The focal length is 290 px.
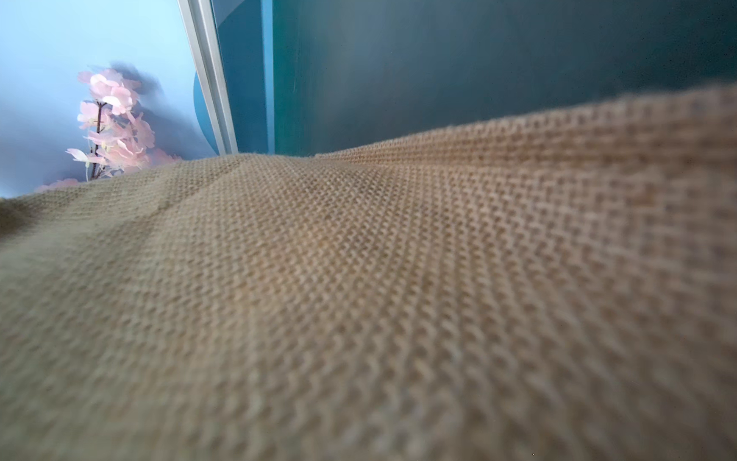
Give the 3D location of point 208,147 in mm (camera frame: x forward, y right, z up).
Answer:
(522, -296, 144)

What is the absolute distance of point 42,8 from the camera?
0.296 metres

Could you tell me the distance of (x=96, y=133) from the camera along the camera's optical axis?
380mm

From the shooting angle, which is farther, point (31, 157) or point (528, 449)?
point (31, 157)

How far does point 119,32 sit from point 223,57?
115mm

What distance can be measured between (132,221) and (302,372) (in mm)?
66

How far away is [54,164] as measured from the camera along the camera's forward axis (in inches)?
17.80

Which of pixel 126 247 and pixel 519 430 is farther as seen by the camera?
pixel 126 247

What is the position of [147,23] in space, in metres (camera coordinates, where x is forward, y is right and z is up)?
(0.339, -0.271, 0.235)

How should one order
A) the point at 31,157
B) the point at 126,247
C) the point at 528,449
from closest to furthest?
the point at 528,449 → the point at 126,247 → the point at 31,157

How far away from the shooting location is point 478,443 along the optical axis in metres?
0.039

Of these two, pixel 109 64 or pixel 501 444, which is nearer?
pixel 501 444

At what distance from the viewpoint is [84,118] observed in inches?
15.77

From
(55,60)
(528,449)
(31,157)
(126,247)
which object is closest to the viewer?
(528,449)

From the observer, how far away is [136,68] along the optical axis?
1.224 feet

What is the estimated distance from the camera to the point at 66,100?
379 mm

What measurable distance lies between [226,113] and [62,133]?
0.782 feet

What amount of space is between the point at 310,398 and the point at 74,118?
572mm

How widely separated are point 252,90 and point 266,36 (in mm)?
81

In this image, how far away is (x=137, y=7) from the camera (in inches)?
12.74

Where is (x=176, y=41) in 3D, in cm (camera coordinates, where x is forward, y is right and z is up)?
(36.6, -25.2, 23.2)

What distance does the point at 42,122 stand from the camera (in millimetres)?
393
